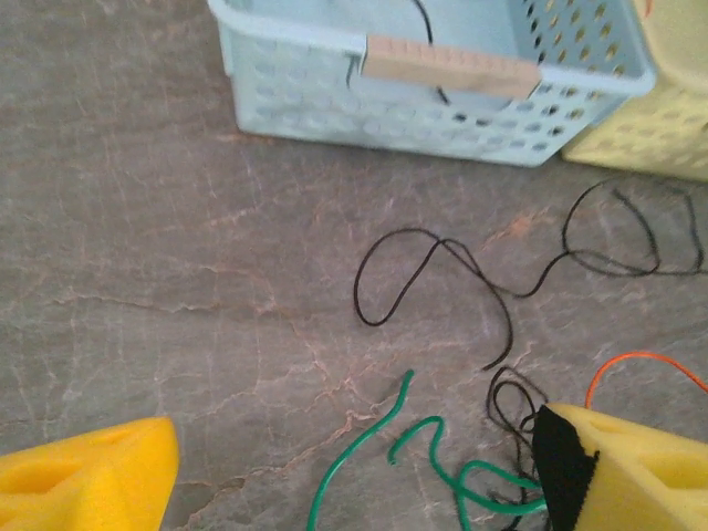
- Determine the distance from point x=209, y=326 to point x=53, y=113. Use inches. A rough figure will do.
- About 6in
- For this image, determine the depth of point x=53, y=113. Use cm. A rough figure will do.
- About 23cm
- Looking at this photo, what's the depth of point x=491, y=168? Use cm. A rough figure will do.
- About 28cm
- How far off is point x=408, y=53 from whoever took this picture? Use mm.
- About 179mm
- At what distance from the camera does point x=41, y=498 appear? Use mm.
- About 61mm
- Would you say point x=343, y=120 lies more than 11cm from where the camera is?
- Yes
